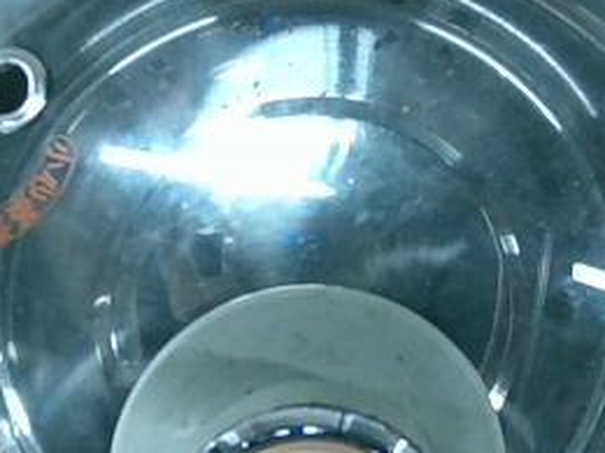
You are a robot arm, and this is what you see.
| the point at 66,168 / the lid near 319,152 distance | 6 cm. |
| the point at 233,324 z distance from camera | 16 cm. |
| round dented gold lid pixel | No round dented gold lid in this image. |
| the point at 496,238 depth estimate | 23 cm. |
